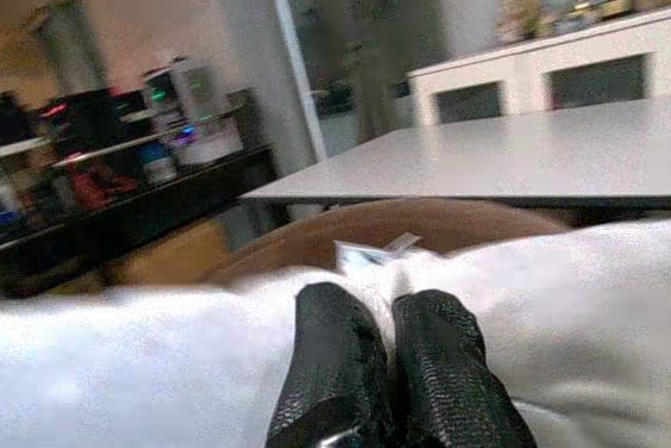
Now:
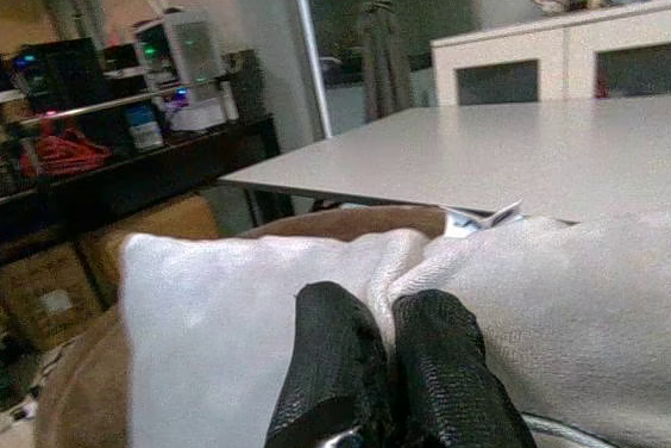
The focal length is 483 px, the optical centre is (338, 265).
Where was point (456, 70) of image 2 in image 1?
[432, 95]
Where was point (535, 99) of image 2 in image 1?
[500, 114]
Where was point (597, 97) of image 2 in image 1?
[552, 109]
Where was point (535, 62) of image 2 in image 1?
[497, 84]
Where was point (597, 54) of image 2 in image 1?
[549, 74]
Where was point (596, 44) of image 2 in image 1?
[547, 66]
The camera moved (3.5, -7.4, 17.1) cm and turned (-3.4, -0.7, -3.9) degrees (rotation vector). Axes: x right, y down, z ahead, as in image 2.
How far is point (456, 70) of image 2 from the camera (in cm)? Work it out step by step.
Match in image 1: (432, 95)
Lens distortion: small
Without the rotation = (432, 95) rotated by (3.4, 0.7, 3.9) degrees = (453, 69)
Shift in x = 453 − 456 = -3 px, too small to triangulate
Depth by eye ≈ 123.1 cm
